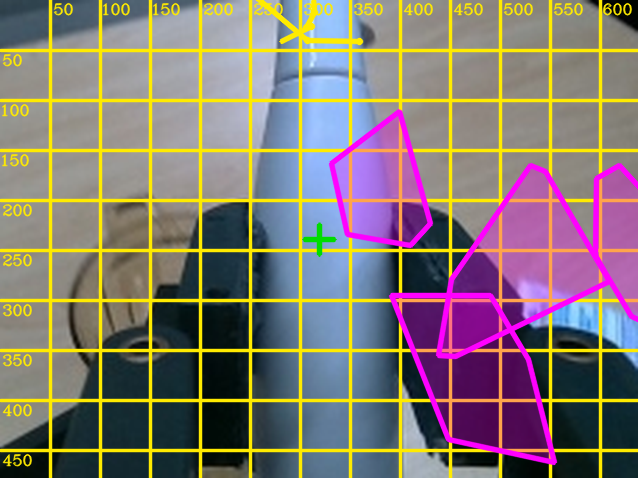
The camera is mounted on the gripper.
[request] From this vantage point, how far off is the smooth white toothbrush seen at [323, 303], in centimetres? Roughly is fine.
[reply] The depth is 9 centimeters.
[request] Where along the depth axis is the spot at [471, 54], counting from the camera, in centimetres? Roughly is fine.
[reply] I'd say 51 centimeters.
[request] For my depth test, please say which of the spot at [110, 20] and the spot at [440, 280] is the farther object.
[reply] The farther one is the spot at [110, 20].
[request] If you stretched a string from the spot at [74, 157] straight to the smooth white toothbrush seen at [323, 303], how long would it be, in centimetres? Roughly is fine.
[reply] About 33 centimeters.
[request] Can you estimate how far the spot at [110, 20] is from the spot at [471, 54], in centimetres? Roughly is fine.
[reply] roughly 116 centimeters
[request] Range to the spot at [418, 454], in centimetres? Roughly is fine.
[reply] 29 centimeters, roughly.
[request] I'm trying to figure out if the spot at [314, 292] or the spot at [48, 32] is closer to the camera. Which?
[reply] Closer: the spot at [314, 292]
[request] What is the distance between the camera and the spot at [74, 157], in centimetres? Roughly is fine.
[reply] The depth is 37 centimeters.
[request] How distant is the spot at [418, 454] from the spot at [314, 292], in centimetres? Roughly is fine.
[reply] Roughly 22 centimeters in a straight line.
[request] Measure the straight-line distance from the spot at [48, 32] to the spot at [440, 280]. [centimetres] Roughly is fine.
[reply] My estimate is 150 centimeters.
